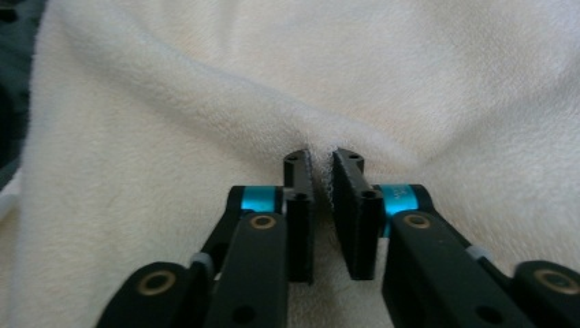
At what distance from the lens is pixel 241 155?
5.83 inches

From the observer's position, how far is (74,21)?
168 mm

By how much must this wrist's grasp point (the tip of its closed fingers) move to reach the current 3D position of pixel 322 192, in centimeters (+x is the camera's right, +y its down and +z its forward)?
(0.5, 0.5, 1.1)

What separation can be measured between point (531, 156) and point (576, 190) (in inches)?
0.77

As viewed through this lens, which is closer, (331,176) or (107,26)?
(331,176)

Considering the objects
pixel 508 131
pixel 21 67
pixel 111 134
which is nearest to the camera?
pixel 508 131

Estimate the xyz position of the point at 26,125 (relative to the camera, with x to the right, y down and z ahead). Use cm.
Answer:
(-21.6, -3.2, 24.2)

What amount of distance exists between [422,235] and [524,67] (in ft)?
0.490

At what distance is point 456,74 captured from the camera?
16.4 cm

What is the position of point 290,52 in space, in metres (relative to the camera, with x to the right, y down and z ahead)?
(0.001, -0.067, 0.178)

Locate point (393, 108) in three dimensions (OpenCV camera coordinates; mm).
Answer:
(54, -29, 156)

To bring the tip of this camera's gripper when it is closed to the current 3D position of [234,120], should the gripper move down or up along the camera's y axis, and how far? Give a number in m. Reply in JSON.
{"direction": "up", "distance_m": 0.027}

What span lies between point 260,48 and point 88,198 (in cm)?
12.3

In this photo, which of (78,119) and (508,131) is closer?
(508,131)

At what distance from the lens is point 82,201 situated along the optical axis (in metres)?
0.128

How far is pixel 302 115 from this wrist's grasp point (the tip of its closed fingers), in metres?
0.040

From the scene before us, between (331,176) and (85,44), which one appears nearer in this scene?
(331,176)

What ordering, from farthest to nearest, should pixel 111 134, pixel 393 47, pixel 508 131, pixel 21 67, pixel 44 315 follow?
pixel 21 67, pixel 393 47, pixel 111 134, pixel 508 131, pixel 44 315

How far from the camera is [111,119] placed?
0.160 metres

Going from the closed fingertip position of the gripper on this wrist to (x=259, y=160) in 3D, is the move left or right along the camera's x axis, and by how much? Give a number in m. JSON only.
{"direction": "left", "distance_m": 0.024}

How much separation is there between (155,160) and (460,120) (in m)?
0.152

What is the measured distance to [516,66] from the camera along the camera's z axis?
15.9 cm

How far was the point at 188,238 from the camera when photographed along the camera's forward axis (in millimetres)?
122

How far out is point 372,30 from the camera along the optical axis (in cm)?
18.2

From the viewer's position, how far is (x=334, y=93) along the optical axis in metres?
0.165

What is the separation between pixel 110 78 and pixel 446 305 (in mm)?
186
